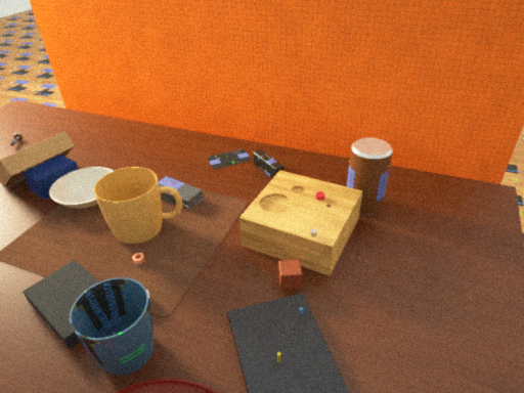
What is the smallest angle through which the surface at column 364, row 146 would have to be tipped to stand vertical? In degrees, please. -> 90
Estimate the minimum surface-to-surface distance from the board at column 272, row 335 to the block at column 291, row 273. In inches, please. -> 0.7
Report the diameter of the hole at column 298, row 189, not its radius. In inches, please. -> 0.9
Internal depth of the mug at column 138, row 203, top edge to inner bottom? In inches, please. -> 3.4
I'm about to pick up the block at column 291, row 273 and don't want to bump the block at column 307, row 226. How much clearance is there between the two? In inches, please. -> 0.6
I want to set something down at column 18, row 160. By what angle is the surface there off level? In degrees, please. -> 53
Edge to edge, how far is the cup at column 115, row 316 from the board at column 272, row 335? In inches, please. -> 3.8
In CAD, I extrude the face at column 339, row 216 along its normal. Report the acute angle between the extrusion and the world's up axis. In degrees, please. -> 0
